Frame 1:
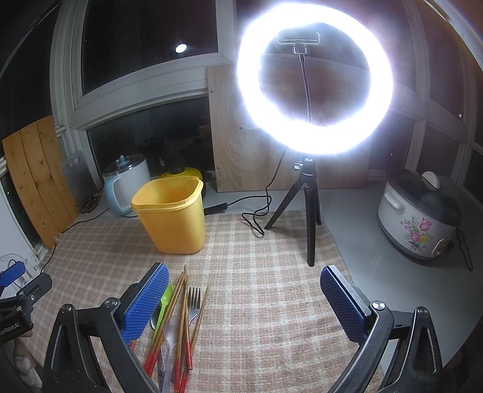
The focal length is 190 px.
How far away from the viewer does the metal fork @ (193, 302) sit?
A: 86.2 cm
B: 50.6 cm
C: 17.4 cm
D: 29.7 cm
D: 29.7 cm

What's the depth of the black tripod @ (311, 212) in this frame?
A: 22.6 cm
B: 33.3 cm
B: 33.3 cm

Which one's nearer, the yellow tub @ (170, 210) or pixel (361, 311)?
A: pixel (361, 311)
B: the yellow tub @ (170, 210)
A: pixel (361, 311)

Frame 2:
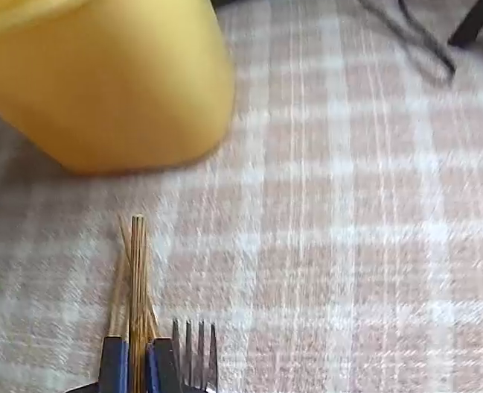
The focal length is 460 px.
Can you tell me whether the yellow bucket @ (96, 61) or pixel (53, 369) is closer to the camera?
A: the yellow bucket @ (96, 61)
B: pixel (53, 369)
A: the yellow bucket @ (96, 61)

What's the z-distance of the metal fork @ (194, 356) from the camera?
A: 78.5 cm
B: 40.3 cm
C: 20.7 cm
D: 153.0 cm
C: 20.7 cm

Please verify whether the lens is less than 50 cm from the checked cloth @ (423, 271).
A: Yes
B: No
A: Yes

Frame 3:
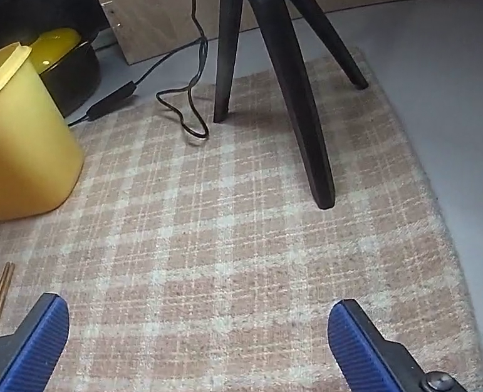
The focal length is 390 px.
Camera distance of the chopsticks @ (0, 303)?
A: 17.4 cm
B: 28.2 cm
B: 28.2 cm

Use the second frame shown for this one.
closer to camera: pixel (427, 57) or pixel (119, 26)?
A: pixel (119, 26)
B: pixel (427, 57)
A: pixel (119, 26)

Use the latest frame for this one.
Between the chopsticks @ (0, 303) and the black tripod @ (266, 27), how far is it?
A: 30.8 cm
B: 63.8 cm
A: 30.8 cm

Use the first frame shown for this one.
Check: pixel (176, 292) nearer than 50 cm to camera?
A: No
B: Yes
B: Yes

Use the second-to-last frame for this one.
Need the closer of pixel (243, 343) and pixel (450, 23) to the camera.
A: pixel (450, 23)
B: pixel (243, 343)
B: pixel (243, 343)

